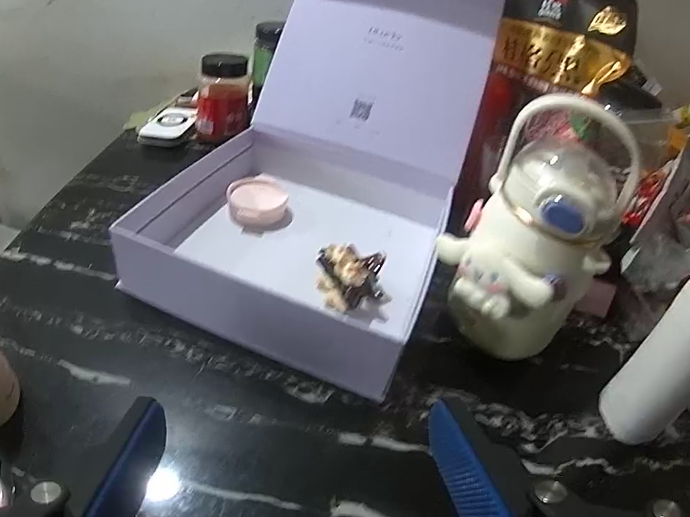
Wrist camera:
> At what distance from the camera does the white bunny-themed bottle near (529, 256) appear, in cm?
25.1
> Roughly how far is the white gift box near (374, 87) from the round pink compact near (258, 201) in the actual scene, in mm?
166
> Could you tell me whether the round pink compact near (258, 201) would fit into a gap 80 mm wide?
Yes.
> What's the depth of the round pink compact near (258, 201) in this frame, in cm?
41.0
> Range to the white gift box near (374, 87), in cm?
41.0
